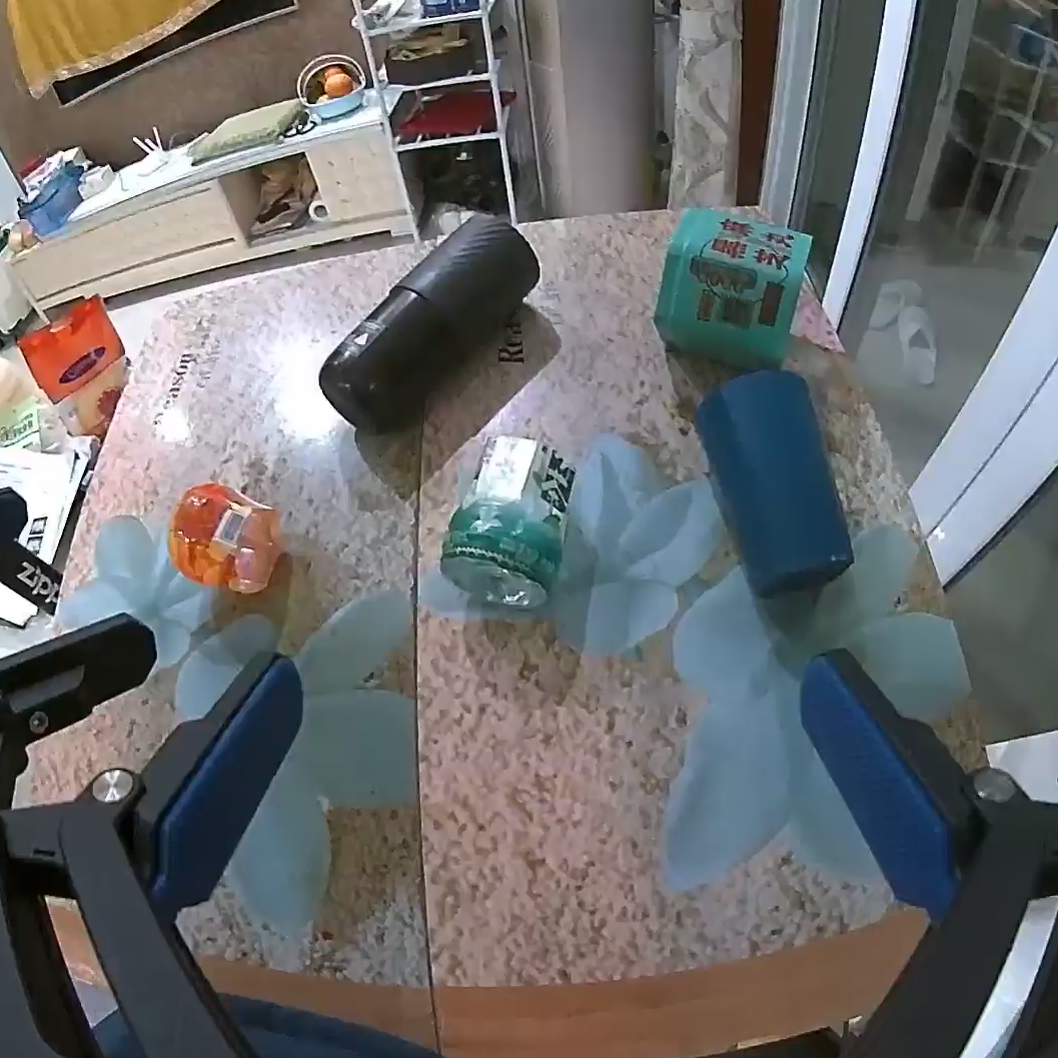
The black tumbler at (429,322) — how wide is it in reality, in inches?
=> I'd put it at 3.0 inches.
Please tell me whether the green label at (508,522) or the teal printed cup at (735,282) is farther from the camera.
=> I'd go with the teal printed cup.
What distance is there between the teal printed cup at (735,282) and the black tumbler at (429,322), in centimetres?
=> Just about 20.1 centimetres.
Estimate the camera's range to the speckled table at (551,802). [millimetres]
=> Estimated at 291 millimetres.
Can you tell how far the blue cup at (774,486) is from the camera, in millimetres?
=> Around 315 millimetres.
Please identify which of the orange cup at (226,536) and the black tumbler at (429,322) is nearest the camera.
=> The orange cup sits closer.
